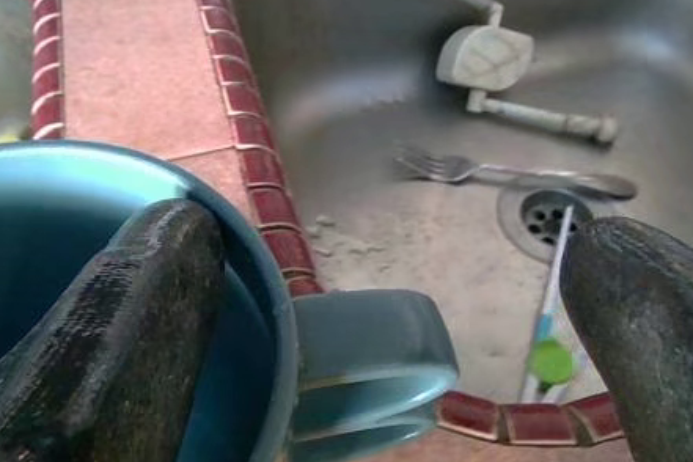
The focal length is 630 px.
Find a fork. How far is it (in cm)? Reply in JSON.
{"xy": [451, 170], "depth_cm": 45.4}
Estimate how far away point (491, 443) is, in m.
0.176
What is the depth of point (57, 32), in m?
0.294
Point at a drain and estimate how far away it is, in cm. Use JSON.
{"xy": [528, 217], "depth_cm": 43.5}
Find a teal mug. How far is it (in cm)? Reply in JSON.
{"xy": [47, 203], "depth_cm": 11.9}
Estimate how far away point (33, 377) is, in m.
0.060
